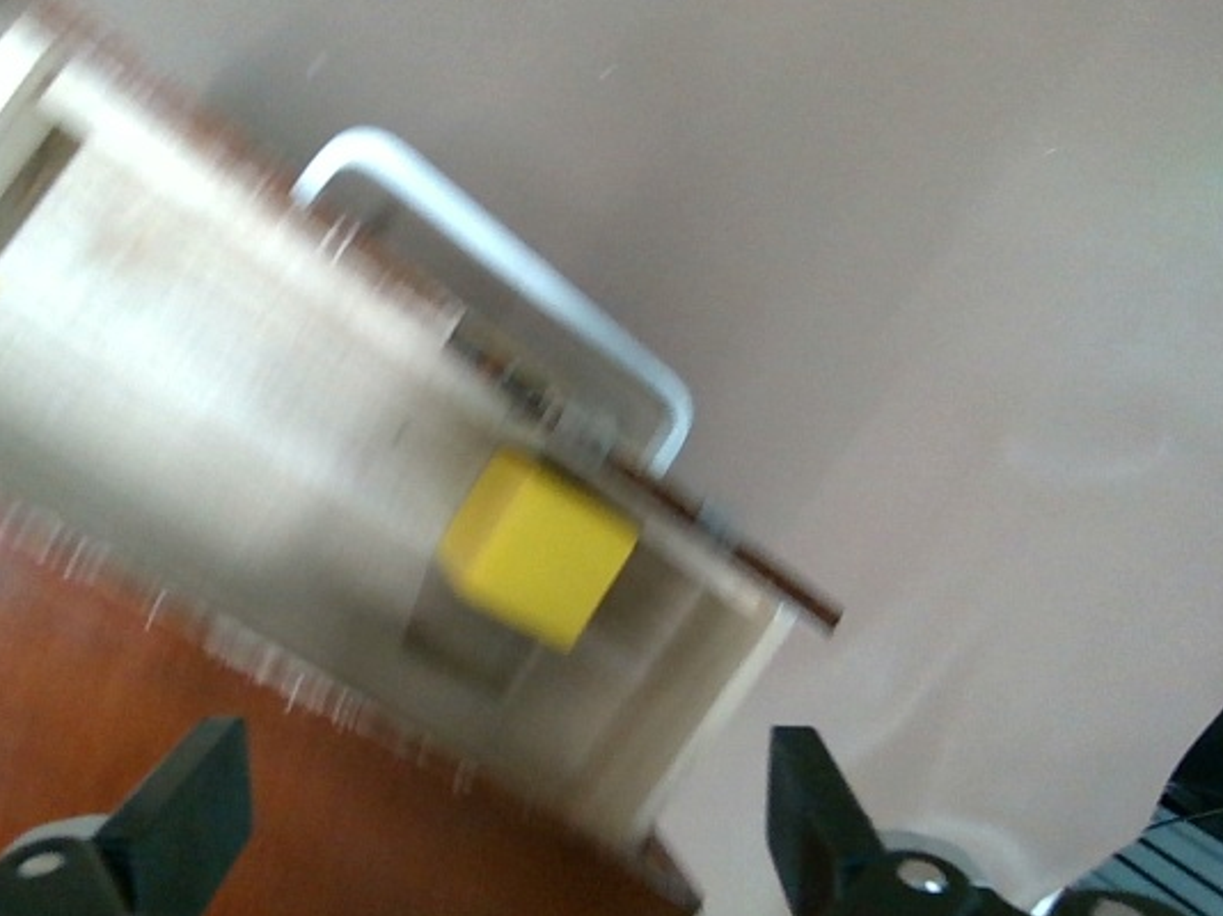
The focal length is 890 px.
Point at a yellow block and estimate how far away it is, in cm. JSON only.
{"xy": [534, 550], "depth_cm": 31.0}
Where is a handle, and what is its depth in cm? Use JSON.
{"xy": [372, 152], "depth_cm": 28.0}
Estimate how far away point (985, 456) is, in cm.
56.7
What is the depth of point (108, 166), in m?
0.272
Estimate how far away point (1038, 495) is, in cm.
58.7
